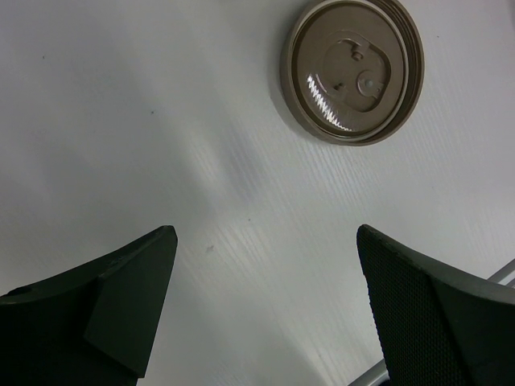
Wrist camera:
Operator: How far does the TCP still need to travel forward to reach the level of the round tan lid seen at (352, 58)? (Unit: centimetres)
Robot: 15.7
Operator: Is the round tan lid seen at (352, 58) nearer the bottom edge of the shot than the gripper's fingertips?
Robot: no
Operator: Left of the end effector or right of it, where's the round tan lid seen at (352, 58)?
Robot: right
